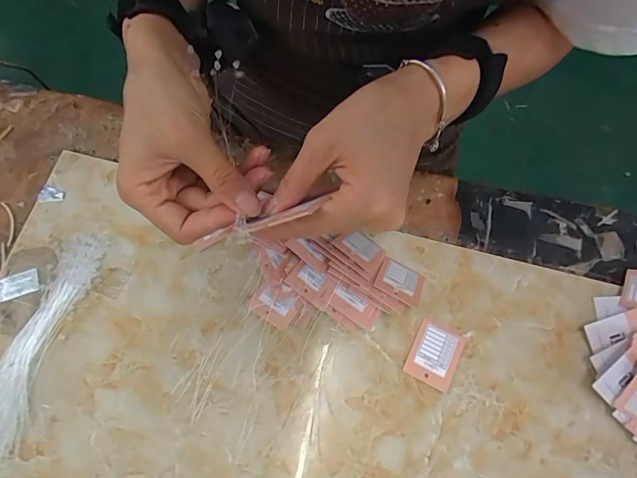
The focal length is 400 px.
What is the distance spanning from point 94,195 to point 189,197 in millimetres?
172

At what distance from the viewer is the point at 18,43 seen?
1.268 meters

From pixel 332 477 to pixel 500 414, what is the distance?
0.145 m

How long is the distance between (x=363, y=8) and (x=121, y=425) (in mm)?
363

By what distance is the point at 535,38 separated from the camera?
1.003 feet

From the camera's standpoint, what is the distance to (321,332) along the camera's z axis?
335 millimetres

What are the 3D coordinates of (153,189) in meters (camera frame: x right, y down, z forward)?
(-0.098, -0.030, 0.238)

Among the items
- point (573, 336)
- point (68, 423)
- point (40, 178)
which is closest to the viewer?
point (68, 423)

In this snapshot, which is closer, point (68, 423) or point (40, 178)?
point (68, 423)

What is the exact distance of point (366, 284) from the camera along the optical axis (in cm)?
32.3

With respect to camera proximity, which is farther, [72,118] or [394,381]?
[72,118]

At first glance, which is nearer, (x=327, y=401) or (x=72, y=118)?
(x=327, y=401)

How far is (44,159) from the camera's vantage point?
0.386 metres

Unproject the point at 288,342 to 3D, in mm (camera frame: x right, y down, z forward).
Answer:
(-25, 87, 334)

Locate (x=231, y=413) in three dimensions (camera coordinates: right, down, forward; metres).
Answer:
(-0.069, 0.139, 0.315)

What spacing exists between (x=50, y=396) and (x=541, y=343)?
1.332ft

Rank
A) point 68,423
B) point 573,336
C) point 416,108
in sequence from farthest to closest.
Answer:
point 573,336, point 68,423, point 416,108

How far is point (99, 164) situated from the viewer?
37.9 cm

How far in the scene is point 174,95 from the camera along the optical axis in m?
0.230

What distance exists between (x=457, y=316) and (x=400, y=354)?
62 millimetres

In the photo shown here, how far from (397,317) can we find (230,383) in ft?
0.491

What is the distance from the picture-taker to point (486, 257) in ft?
1.195

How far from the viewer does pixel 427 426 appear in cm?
31.8
